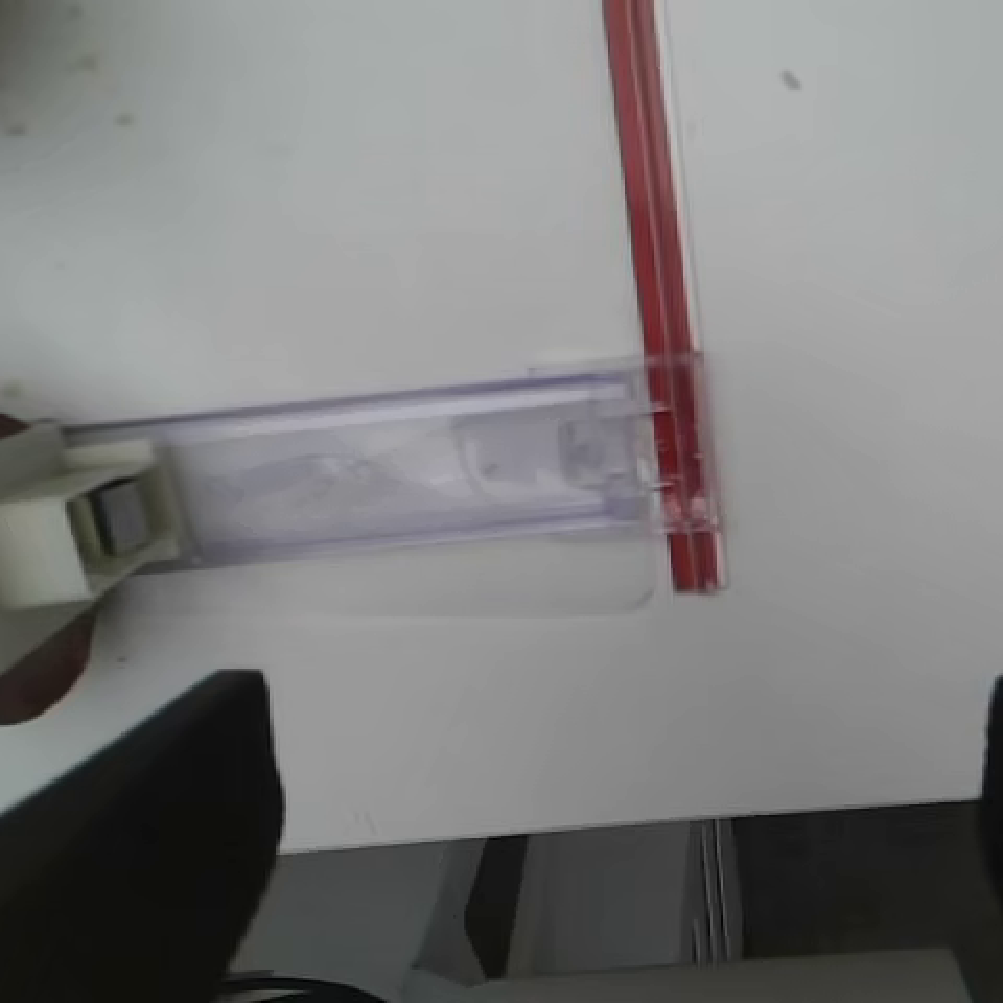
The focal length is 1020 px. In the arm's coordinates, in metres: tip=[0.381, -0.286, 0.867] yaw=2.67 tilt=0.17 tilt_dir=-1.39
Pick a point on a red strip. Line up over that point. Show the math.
Red strip: at (671, 437)
Going straight down, the gripper lands at: (679, 505)
Error right in the image ≈ -0.002 m
Error up in the image ≈ 0.016 m
Image right, in the arm's axes = (cos(yaw), sin(yaw)) = (cos(2.67), sin(2.67)) = (-0.891, 0.454)
Image up, in the arm's axes = (-sin(yaw), cos(yaw)) = (-0.454, -0.891)
Move = error right × image right + error up × image up = -0.002 × (-0.891, 0.454) + 0.016 × (-0.454, -0.891) = (-0.005, -0.015) m
Target = tip + move = (0.381, -0.286) + (-0.005, -0.015) = (0.376, -0.301) m
Distance to move = √((-0.005)² + (-0.015)²) = 0.016 m
Lined up already (within 0.02 m)? 0.016 < 0.02, so yes
